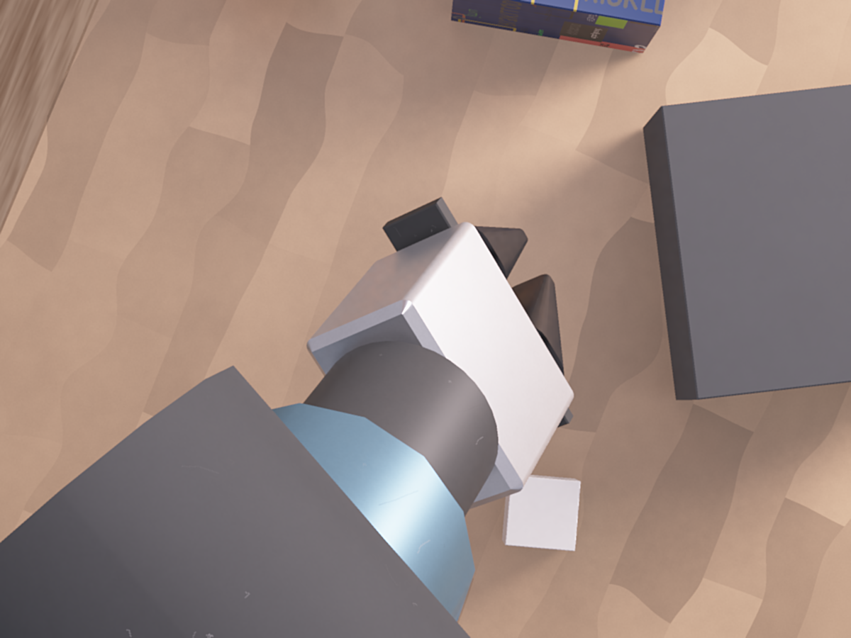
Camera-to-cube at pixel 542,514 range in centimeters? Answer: Roughly 95.1 centimeters
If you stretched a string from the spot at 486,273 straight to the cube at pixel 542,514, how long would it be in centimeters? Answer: Roughly 38.7 centimeters
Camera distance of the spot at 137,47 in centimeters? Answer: Roughly 99.8 centimeters
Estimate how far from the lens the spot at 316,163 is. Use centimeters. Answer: Roughly 99.5 centimeters
